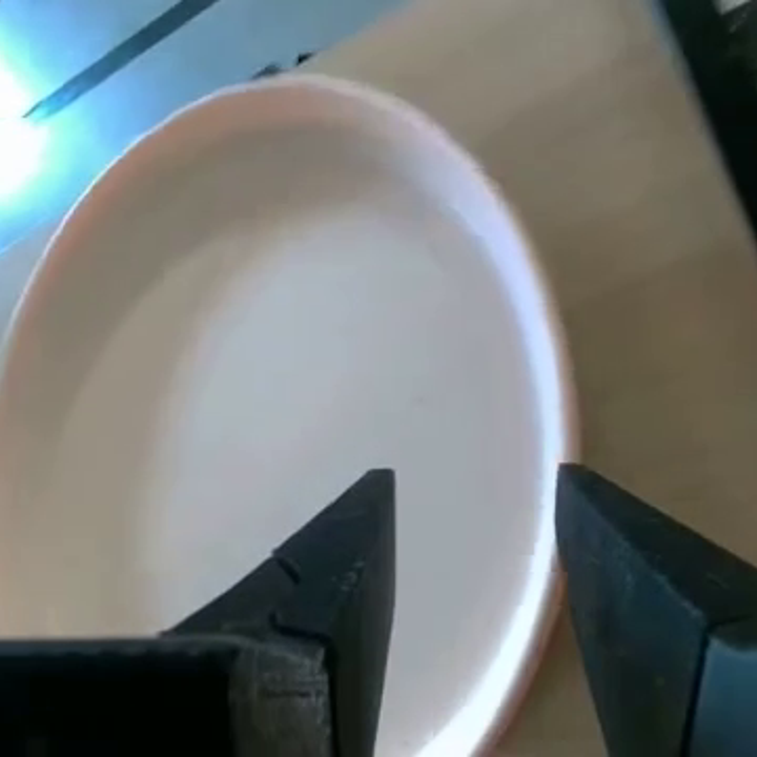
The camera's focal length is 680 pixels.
**Question:** For the fingers to point straight at the plate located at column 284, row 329, how much horizontal and vertical travel is needed?
**Answer:** 47 millimeters left and 0 millimeters up

**Question:** Question for the scene: gripper goes 200 millimeters ahead in its facing direction — is the plate still beyond it? Yes or no?
**Answer:** no

